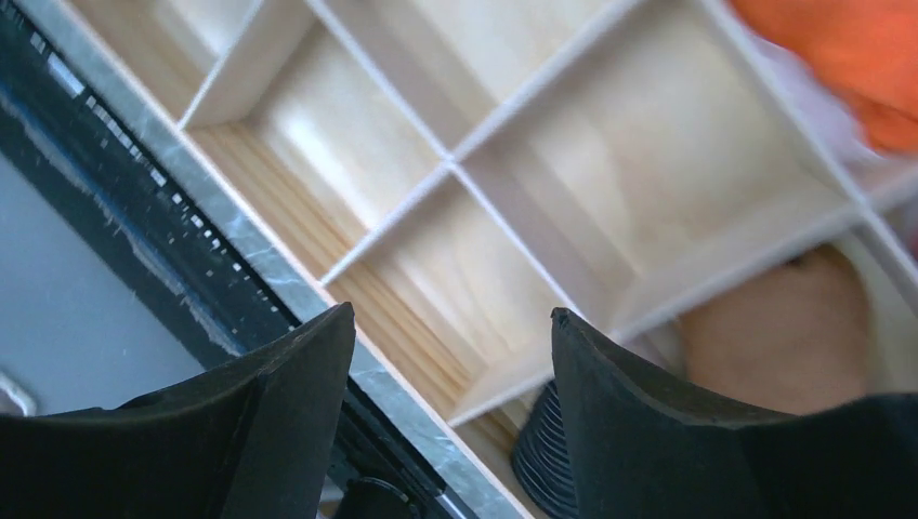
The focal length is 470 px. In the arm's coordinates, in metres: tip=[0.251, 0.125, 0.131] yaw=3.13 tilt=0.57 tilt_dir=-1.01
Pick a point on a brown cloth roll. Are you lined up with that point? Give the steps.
Brown cloth roll: at (775, 337)
Going straight down, the gripper lands at: (506, 240)
Gap right in the image ≈ 0.115 m
Gap up in the image ≈ -0.032 m
Image right, in the arm's axes = (cos(yaw), sin(yaw)) = (cos(3.13), sin(3.13)) = (-1.000, 0.012)
Image up, in the arm's axes = (-sin(yaw), cos(yaw)) = (-0.012, -1.000)
Move = gap right × image right + gap up × image up = 0.115 × (-1.000, 0.012) + (-0.032) × (-0.012, -1.000) = (-0.115, 0.033) m
Target = tip + move = (0.251, 0.125) + (-0.115, 0.033) = (0.136, 0.158) m
Length of the move = √((-0.115)² + 0.033²) = 0.120 m
Lined up (within 0.02 m)? 0.120 ≥ 0.02, so no
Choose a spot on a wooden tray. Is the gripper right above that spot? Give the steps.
Wooden tray: at (495, 161)
Going straight down, the gripper lands at: (506, 240)
Gap right in the image ≈ -0.017 m
Gap up in the image ≈ 0.027 m
Image right, in the arm's axes = (cos(yaw), sin(yaw)) = (cos(3.13), sin(3.13)) = (-1.000, 0.012)
Image up, in the arm's axes = (-sin(yaw), cos(yaw)) = (-0.012, -1.000)
Move = gap right × image right + gap up × image up = -0.017 × (-1.000, 0.012) + 0.027 × (-0.012, -1.000) = (0.017, -0.027) m
Target = tip + move = (0.251, 0.125) + (0.017, -0.027) = (0.268, 0.098) m
Length of the move = √(0.017² + (-0.027)²) = 0.032 m
Lined up (within 0.02 m)? 0.032 ≥ 0.02, so no
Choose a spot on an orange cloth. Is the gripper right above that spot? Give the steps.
Orange cloth: at (852, 37)
Going straight down, the gripper lands at: (506, 240)
Gap right in the image ≈ 0.112 m
Gap up in the image ≈ 0.082 m
Image right, in the arm's axes = (cos(yaw), sin(yaw)) = (cos(3.13), sin(3.13)) = (-1.000, 0.012)
Image up, in the arm's axes = (-sin(yaw), cos(yaw)) = (-0.012, -1.000)
Move = gap right × image right + gap up × image up = 0.112 × (-1.000, 0.012) + 0.082 × (-0.012, -1.000) = (-0.113, -0.081) m
Target = tip + move = (0.251, 0.125) + (-0.113, -0.081) = (0.138, 0.044) m
Length of the move = √((-0.113)² + (-0.081)²) = 0.139 m
Lined up (within 0.02 m)? 0.139 ≥ 0.02, so no
